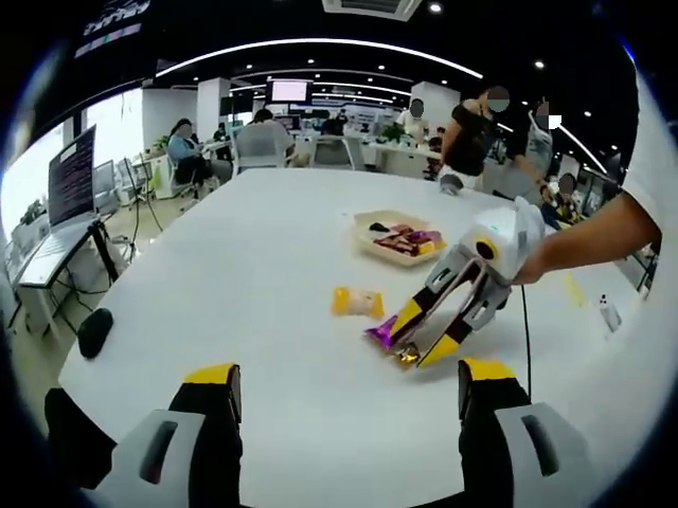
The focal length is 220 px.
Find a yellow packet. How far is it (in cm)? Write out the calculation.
Location: (356, 303)
Endpoints: (332, 300), (384, 306)
Size in the image = √((384 - 332)² + (306 - 300)²) = 52 px
Real size ≈ 7.4 cm
Distance from the camera = focal length · real size / size in the image = 220 · 7.4 / 52 = 31.3 cm
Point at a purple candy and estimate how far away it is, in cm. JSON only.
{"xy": [380, 334], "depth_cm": 26.4}
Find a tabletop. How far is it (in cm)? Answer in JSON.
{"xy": [265, 265], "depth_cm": 38.0}
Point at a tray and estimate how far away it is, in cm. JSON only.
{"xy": [367, 241], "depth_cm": 43.3}
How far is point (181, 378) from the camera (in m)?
0.184
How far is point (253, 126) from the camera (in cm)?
148.0
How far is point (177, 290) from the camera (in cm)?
29.8
